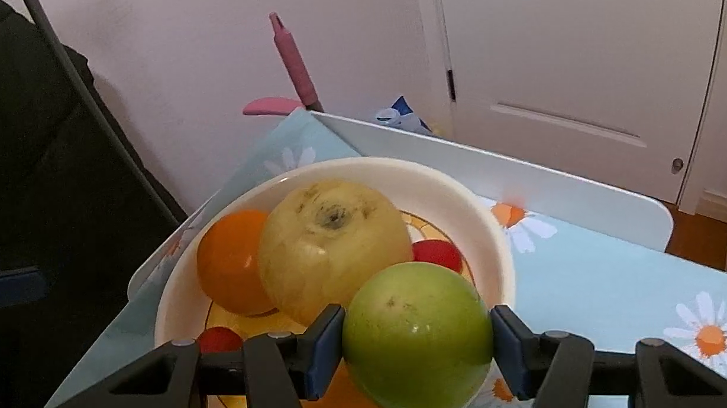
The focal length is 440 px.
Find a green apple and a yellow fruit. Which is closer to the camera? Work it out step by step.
Green apple: at (416, 330), depth ≈ 11.1 cm
Yellow fruit: at (330, 234), depth ≈ 17.8 cm
Depths: 11.1 < 17.8
Answer: green apple
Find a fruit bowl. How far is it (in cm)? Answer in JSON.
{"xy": [436, 207], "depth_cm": 26.4}
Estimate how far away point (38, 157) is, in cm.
36.2
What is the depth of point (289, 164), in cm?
30.6
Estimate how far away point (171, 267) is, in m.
0.250
